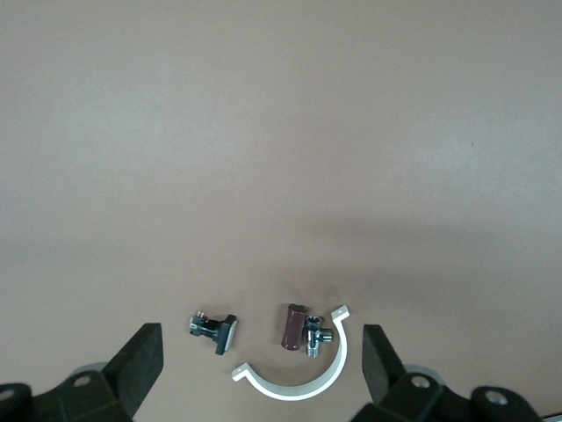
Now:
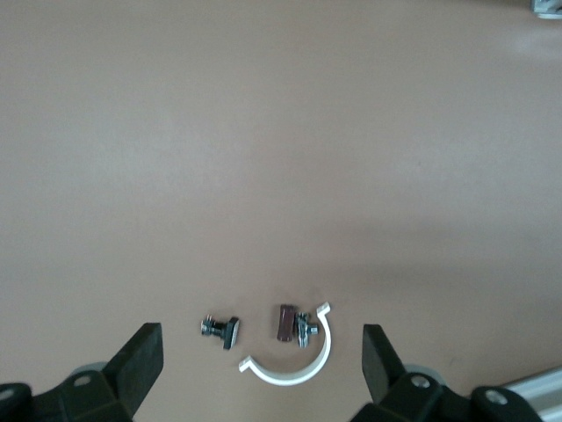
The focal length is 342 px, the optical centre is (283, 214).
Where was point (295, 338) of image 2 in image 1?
[303, 345]
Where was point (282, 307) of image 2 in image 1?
[290, 307]
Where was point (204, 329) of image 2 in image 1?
[193, 327]
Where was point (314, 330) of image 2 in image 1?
[327, 337]
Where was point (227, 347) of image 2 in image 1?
[221, 351]
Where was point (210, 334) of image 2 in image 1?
[200, 334]
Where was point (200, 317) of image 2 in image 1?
[190, 313]
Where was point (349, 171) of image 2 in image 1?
[385, 147]
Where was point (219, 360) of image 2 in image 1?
[209, 365]
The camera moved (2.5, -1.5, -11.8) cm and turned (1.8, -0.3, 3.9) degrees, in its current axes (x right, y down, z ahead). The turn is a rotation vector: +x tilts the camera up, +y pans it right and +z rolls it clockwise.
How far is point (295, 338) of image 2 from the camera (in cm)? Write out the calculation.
Match in image 1: (303, 345)
Lens distortion: small
With the camera's turn undone = (303, 345) rotated by (-1.8, 0.3, -3.9) degrees = (314, 356)
Parallax in x = 314 - 295 = 19 px
Pixels from centre = 314 - 283 = 31 px
Depth = (focal length * move right - pixels from centre * move ahead) / parallax = (342 * 2.5 - 31 * (-11.8)) / 19 = (855 - (-365.8)) / 19 = 1220.8 / 19 = 64.3 cm
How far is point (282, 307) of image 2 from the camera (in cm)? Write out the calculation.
Match in image 1: (290, 307)
Lens distortion: small
With the camera's turn undone = (290, 307) rotated by (-1.8, 0.3, -3.9) degrees = (299, 318)
Parallax in x = 299 - 282 = 17 px
Pixels from centre = 299 - 283 = 16 px
Depth = (focal length * move right - pixels from centre * move ahead) / parallax = (342 * 2.5 - 16 * (-11.8)) / 17 = (855 - (-188.8)) / 17 = 1043.8 / 17 = 61.4 cm
